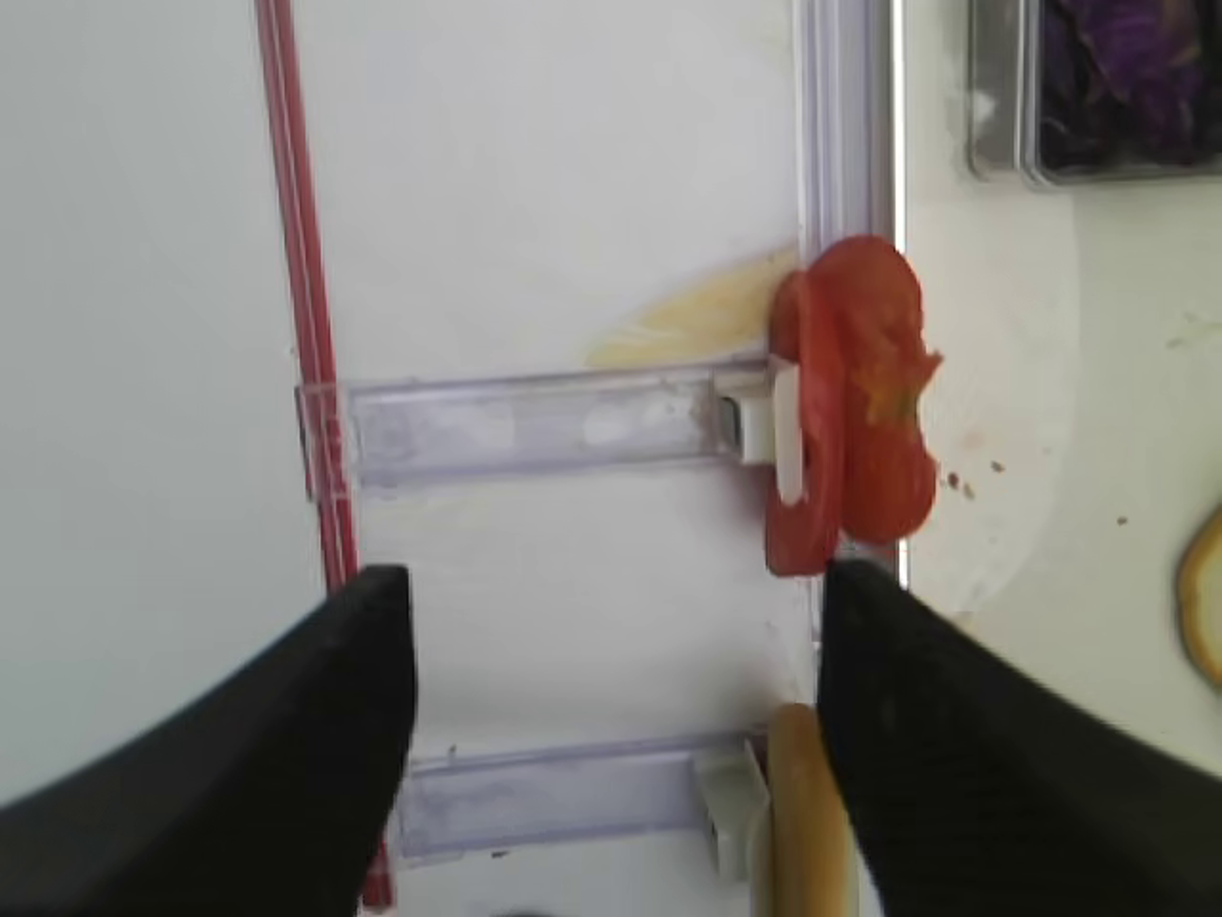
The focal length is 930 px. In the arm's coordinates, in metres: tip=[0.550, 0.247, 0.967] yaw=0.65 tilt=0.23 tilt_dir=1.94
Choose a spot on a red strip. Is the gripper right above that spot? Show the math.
Red strip: pixel (281, 77)
Spot straight below the gripper: (573, 413)
Error right in the picture ≈ -0.088 m
Error up in the picture ≈ 0.106 m
Picture right, in the arm's axes = (cos(yaw), sin(yaw)) = (cos(0.65), sin(0.65)) = (0.796, 0.605)
Picture up, in the arm's axes = (-sin(yaw), cos(yaw)) = (-0.605, 0.796)
Move = error right · picture right + error up · picture up = -0.088 · (0.796, 0.605) + 0.106 · (-0.605, 0.796) = (-0.134, 0.031) m
Goal = tip + move = (0.550, 0.247) + (-0.134, 0.031) = (0.416, 0.278) m
Length of the move = √((-0.134)² + 0.031²) = 0.138 m
Lined up (within 0.02 m)? 0.138 ≥ 0.02, so no
